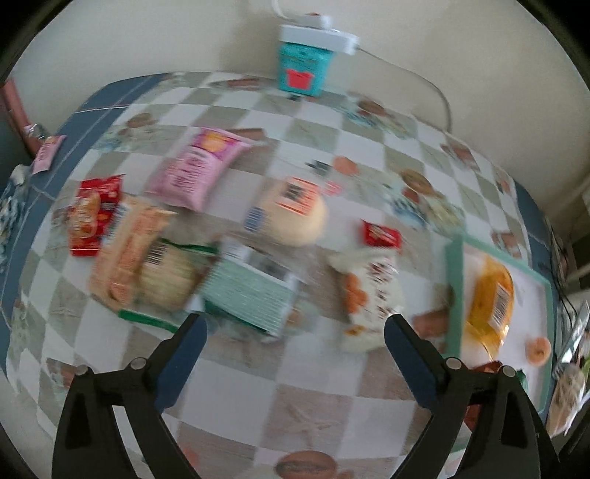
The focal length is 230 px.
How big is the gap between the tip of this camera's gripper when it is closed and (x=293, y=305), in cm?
5.0

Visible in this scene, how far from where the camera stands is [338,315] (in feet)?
0.59

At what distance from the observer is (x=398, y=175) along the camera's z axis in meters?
0.26

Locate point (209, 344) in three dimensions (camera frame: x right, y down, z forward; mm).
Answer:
(-67, 72, 160)

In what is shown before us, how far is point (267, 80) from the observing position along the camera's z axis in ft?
1.06

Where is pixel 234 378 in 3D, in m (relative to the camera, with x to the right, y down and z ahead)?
(-0.046, 0.097, 0.152)

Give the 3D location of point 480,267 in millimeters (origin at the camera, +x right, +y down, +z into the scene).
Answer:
(238, 18, 217)

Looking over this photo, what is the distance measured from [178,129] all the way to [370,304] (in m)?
0.32

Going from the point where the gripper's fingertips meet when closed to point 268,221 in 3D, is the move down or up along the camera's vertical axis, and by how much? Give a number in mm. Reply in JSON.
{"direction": "up", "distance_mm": 58}

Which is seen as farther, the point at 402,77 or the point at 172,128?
the point at 402,77

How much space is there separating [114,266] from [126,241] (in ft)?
0.07

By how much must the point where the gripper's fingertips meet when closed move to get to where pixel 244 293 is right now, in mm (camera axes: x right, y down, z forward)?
(-34, -7, 22)

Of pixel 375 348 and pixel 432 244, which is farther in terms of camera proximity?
pixel 432 244

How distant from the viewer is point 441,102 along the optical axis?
0.957 feet

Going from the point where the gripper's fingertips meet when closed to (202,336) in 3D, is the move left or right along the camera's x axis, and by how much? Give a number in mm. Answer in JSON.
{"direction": "left", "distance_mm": 44}

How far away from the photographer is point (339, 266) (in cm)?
18.6

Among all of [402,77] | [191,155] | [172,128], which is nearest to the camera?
[191,155]

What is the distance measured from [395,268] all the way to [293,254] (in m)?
0.09

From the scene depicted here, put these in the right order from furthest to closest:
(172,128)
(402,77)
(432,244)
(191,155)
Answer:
(402,77) > (172,128) > (432,244) > (191,155)

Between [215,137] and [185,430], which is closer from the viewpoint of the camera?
[185,430]

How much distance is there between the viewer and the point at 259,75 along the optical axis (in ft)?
1.08

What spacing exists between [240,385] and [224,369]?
0.02 metres

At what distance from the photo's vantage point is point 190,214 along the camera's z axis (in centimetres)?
20.1

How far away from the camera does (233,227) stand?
0.20m

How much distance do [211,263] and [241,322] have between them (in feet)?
0.20

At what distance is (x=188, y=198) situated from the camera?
182 mm
